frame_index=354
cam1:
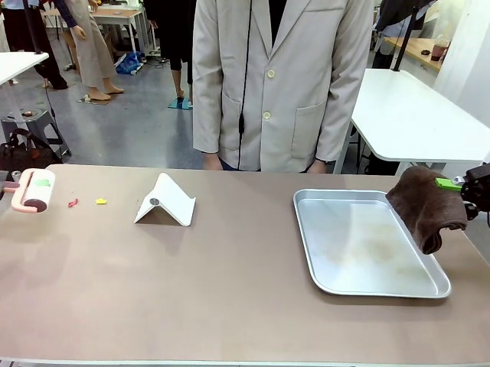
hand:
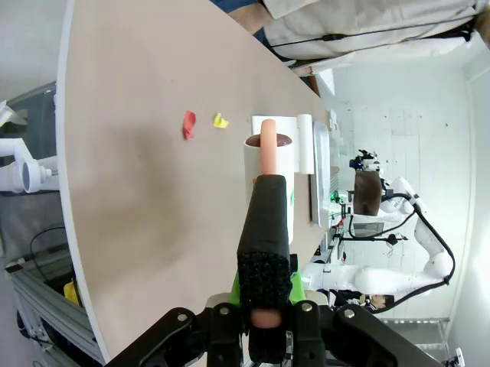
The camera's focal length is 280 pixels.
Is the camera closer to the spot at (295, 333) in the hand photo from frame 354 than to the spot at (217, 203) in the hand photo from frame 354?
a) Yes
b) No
a
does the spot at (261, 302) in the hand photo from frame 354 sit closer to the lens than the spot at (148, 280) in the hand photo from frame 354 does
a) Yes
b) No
a
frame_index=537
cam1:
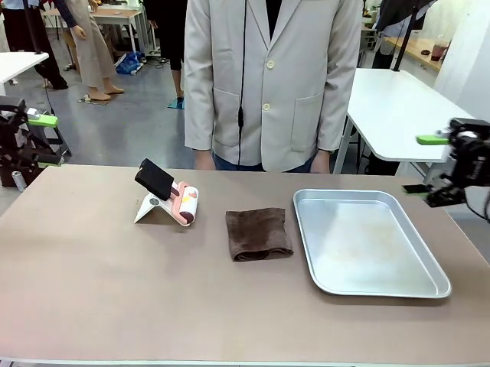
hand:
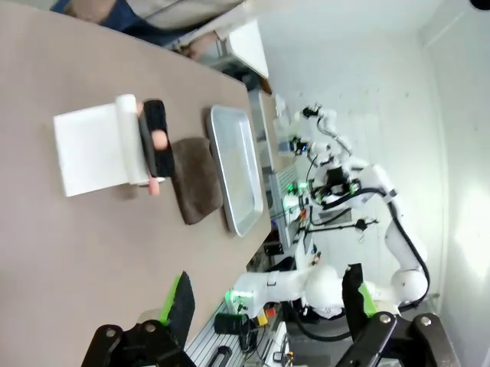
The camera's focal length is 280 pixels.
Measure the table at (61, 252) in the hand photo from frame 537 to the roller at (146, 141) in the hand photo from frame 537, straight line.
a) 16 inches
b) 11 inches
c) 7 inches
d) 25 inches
c
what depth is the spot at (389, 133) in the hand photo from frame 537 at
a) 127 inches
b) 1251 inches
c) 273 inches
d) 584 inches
a
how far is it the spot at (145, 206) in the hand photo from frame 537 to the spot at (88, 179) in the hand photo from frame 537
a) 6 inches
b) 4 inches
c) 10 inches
a
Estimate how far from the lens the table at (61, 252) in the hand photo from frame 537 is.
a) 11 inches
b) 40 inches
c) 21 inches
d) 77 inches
a
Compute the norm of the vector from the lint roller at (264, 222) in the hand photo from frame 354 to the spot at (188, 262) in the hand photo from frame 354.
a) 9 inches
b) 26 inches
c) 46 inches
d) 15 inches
a
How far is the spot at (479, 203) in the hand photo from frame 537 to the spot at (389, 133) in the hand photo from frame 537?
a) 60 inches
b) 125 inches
a
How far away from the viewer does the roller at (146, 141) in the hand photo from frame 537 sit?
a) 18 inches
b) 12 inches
b
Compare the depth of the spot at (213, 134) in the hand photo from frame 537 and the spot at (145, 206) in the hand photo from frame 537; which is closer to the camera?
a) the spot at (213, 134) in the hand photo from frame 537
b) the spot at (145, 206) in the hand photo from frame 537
b
